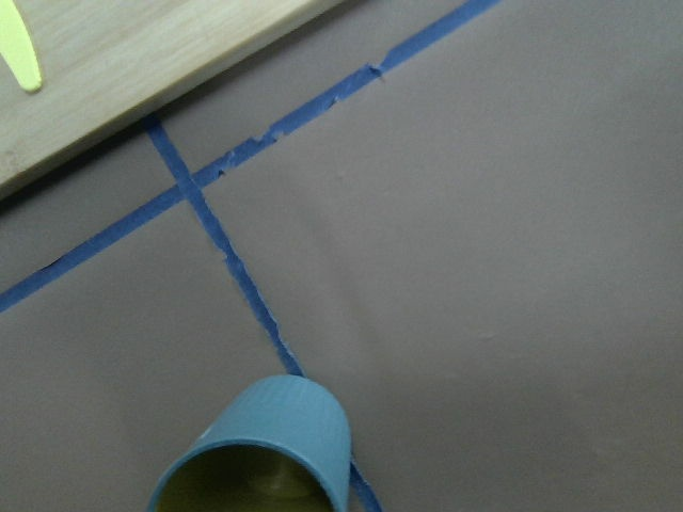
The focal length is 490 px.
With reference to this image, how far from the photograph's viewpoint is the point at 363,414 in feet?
0.948

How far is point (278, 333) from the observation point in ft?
0.952

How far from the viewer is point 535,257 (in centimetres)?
28.1

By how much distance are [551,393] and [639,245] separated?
0.097 m

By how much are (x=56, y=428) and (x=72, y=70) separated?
0.211 metres

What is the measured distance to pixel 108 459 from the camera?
0.979 feet

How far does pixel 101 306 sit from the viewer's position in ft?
0.967

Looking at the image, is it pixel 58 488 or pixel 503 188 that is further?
pixel 58 488

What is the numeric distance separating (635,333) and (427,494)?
151 millimetres

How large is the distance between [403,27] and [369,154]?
74 mm

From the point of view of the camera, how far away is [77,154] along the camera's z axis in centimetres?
29.1

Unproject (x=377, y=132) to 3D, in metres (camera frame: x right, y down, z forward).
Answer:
(0.020, -0.070, 0.283)

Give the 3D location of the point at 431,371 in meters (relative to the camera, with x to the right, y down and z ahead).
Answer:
(0.051, 0.068, 0.286)

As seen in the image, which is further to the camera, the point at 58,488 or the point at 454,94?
the point at 58,488

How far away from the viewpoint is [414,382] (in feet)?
0.941

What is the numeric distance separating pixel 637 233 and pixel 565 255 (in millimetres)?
42

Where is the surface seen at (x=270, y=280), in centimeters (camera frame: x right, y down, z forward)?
(-4.2, 1.5, 28.9)

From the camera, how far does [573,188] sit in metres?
0.278

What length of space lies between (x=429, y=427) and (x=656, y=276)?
0.506ft

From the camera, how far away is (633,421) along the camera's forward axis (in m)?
0.281

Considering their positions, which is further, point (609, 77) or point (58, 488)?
point (58, 488)
